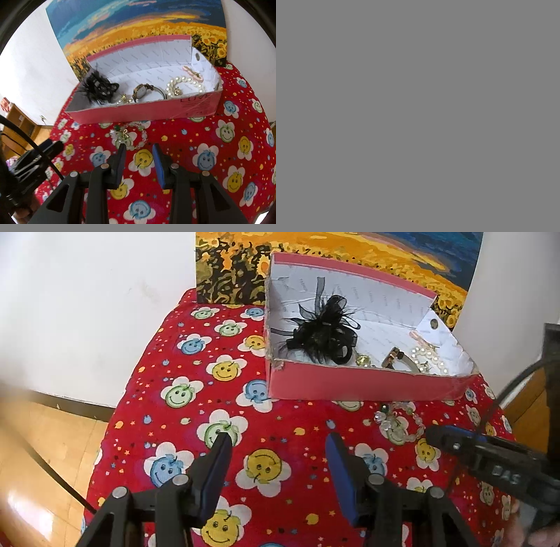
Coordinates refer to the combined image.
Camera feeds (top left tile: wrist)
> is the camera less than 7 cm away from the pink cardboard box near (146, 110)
Nope
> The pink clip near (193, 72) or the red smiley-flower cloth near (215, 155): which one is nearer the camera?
The red smiley-flower cloth
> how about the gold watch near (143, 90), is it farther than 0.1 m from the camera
Yep
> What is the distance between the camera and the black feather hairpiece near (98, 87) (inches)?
Approximately 7.2 in
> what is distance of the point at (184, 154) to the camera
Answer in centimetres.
Approximately 12.5 cm
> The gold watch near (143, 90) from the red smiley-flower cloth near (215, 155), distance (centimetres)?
Approximately 16.1 cm
